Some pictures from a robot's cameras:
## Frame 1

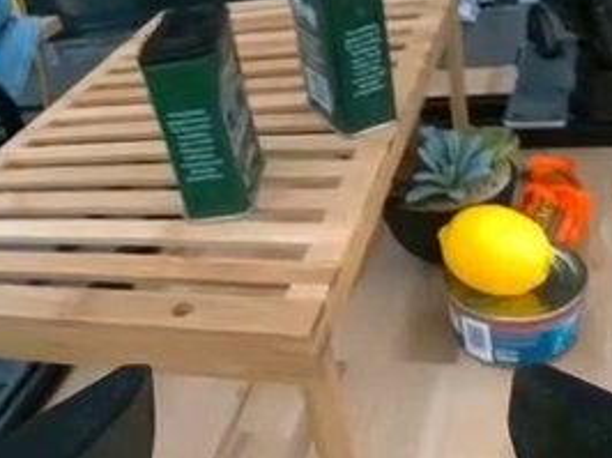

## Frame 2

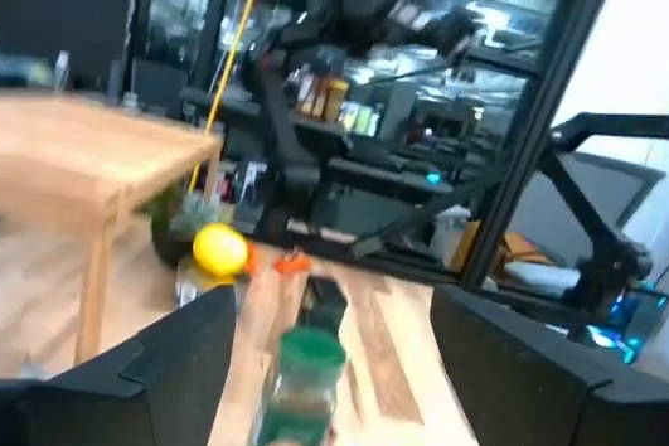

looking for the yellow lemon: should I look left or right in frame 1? right
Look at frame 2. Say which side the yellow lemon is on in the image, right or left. left
